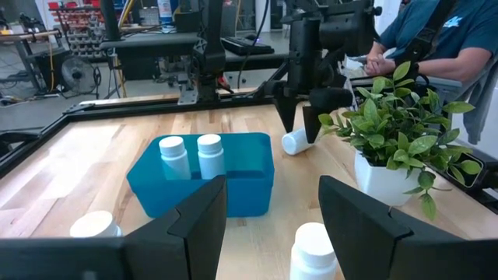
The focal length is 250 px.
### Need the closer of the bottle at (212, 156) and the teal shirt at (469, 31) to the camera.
The bottle.

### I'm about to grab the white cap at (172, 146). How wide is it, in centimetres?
3.5 centimetres.

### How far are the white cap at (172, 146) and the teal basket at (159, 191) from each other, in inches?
3.1 inches.

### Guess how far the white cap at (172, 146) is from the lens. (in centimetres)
36.6 centimetres.

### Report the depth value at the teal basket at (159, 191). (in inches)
12.2 inches.

